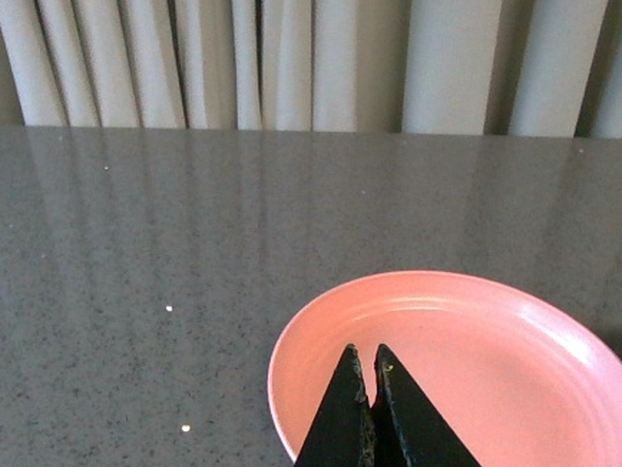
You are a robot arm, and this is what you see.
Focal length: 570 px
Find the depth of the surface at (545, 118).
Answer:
0.673 meters
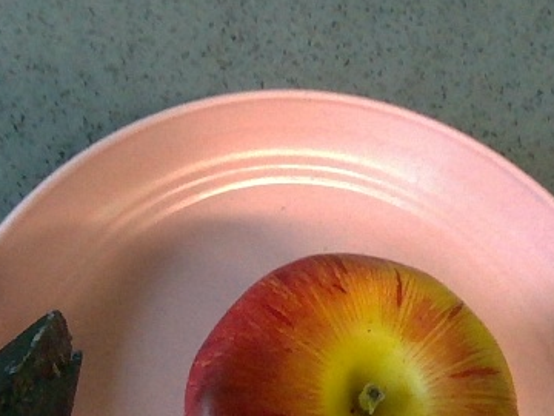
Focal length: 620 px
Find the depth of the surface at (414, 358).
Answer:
0.120 meters
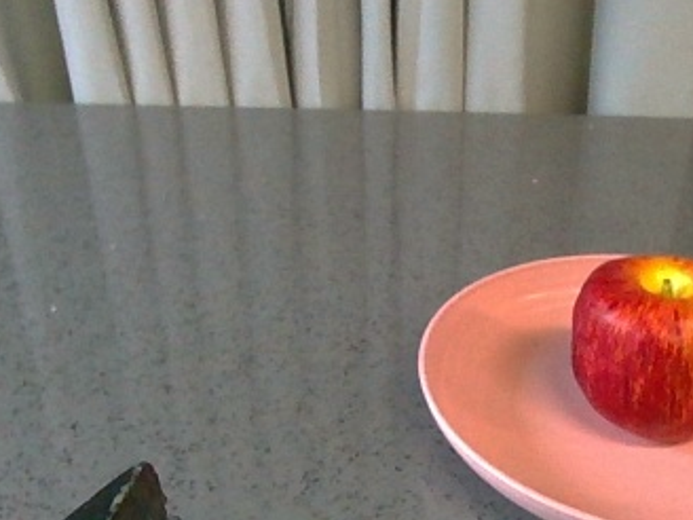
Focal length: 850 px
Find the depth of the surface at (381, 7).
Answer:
0.688 meters
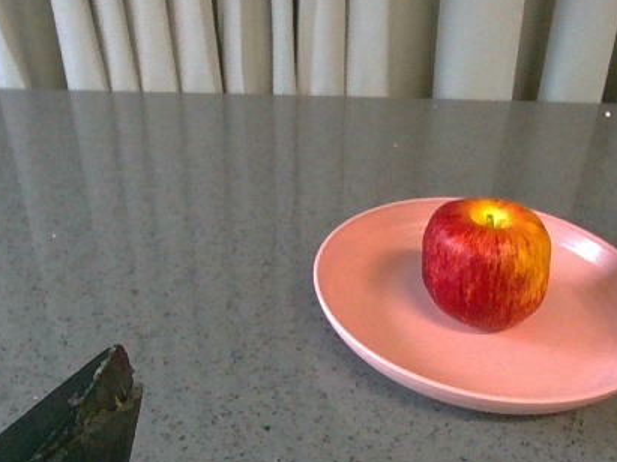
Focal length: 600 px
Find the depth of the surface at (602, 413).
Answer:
0.288 meters
